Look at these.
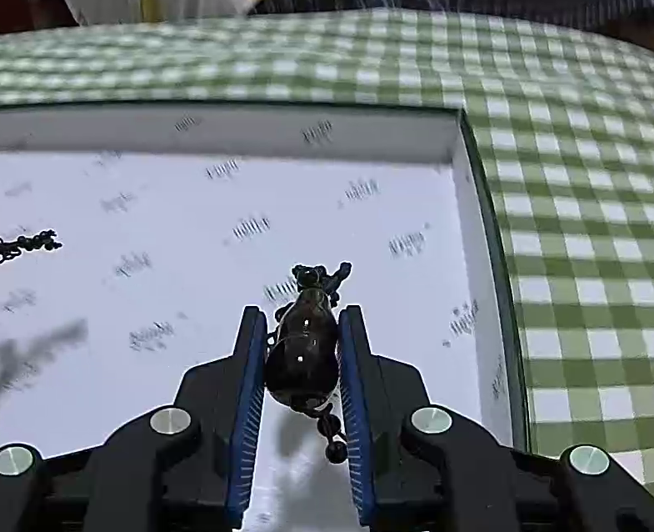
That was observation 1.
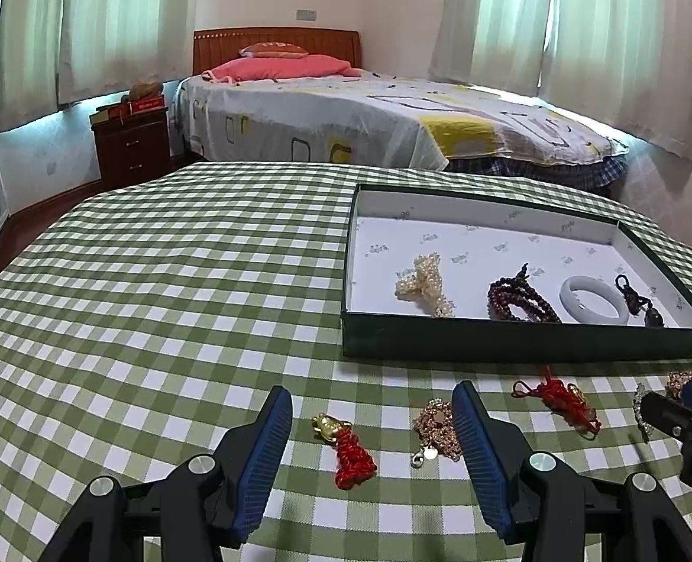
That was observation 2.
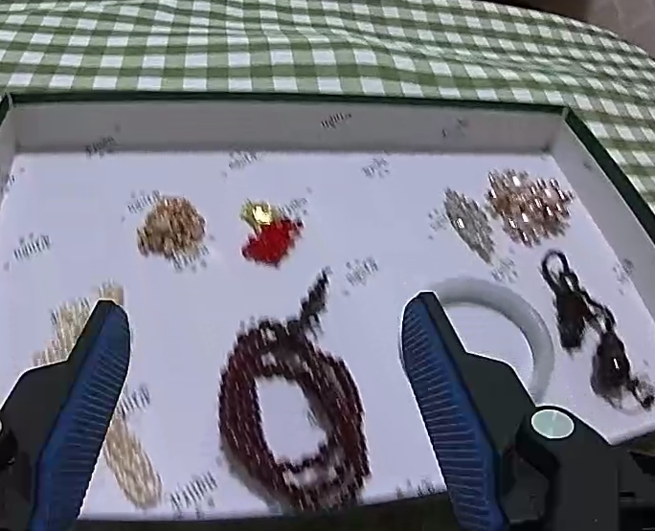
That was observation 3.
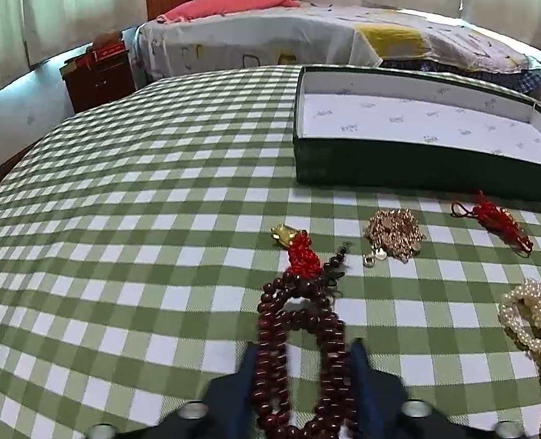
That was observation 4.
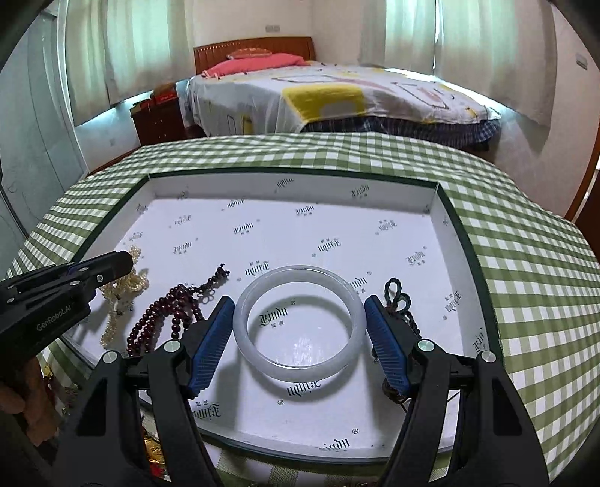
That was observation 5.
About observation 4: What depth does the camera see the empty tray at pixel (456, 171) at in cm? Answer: Looks like 18.8 cm.
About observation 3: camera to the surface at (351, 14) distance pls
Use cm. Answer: The camera is 49.1 cm from the surface at (351, 14).
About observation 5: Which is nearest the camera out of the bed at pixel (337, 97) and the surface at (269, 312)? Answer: The surface at (269, 312), it seems.
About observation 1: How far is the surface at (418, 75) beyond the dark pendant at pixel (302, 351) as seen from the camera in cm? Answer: It's 22.8 cm deeper.
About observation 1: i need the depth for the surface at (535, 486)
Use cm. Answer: Its depth is about 6.8 cm.
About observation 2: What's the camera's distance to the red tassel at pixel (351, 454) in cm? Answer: Around 15.5 cm.
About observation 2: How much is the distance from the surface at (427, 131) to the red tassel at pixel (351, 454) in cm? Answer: About 59.5 cm.
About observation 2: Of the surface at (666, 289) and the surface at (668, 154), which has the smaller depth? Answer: The surface at (666, 289) is the nearer one.
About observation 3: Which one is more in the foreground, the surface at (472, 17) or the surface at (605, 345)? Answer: The surface at (605, 345), I think.
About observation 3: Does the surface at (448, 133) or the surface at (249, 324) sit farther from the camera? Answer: The surface at (448, 133) sits farther back.
